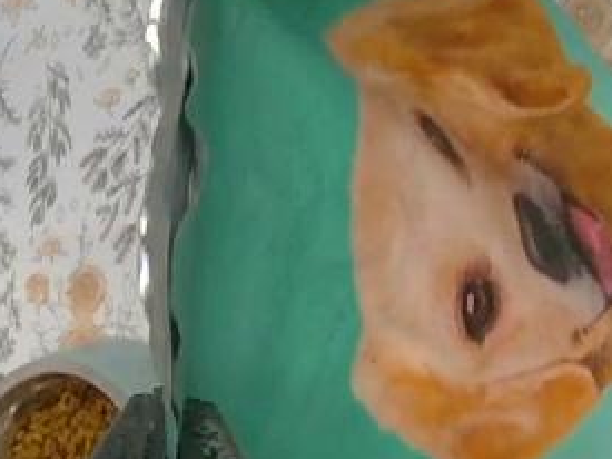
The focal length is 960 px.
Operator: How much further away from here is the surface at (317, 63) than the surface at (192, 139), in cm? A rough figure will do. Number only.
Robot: 3
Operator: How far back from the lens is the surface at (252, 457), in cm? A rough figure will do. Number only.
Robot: 16
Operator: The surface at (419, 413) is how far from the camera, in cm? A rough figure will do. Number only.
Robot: 19
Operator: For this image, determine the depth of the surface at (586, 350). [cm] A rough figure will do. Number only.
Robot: 22
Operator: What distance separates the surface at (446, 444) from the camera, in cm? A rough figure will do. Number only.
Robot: 19
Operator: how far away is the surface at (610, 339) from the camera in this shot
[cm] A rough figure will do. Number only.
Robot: 23
